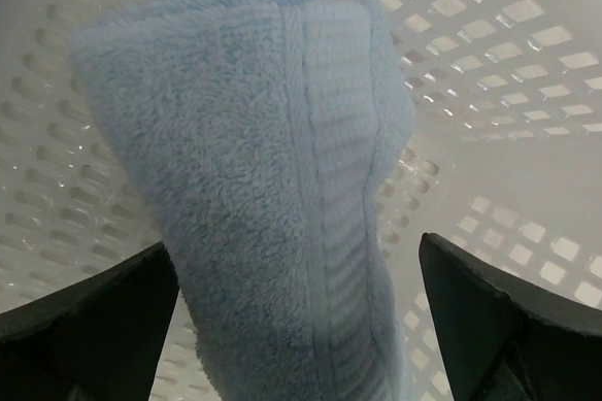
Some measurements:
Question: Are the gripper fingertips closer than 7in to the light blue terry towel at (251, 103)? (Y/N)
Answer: Y

